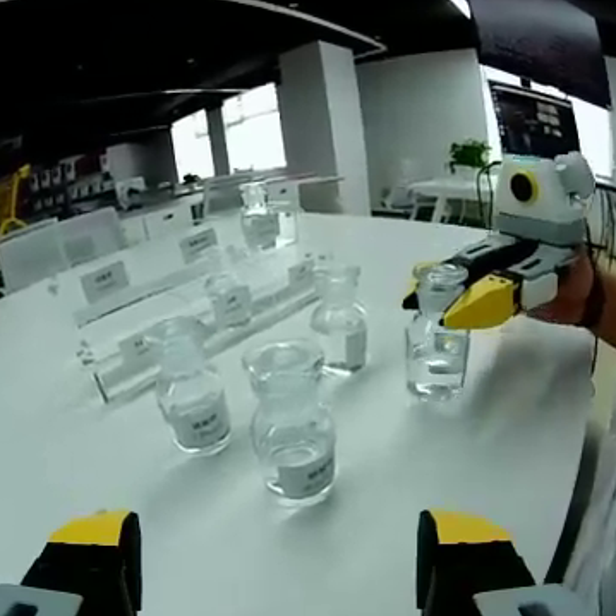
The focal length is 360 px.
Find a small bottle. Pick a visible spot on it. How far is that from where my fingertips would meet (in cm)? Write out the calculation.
Where the fingertips would meet: pixel (271, 478), depth ≈ 12.4 cm
Small bottle: pixel (340, 325), depth ≈ 28.8 cm
Ahead = object depth - fingertip depth = 28.8 - 12.4 = 16.4 cm
Right of the fingertips ≈ 5.2 cm
Down from the fingertips ≈ -6.1 cm
Total distance = √(ahead² + right² + down²) = √(16.4² + 5.2² + (-6.1)²) = 18.3 cm
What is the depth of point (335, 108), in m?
3.616
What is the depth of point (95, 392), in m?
0.334
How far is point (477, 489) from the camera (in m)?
0.180
